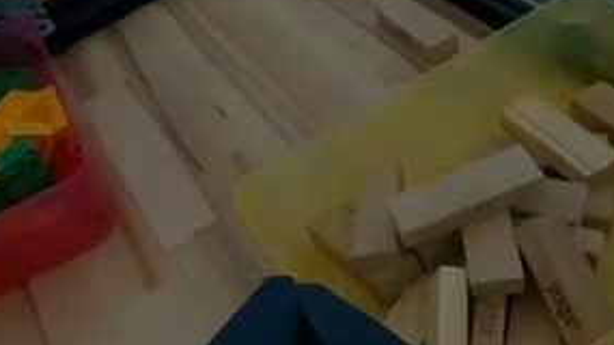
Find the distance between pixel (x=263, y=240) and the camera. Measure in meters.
0.395 metres.
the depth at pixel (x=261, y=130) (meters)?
0.519 metres.
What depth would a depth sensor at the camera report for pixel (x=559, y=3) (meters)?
0.445 metres.
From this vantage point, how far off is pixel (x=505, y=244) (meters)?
0.354 metres.
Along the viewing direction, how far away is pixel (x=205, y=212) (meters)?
0.473 metres.
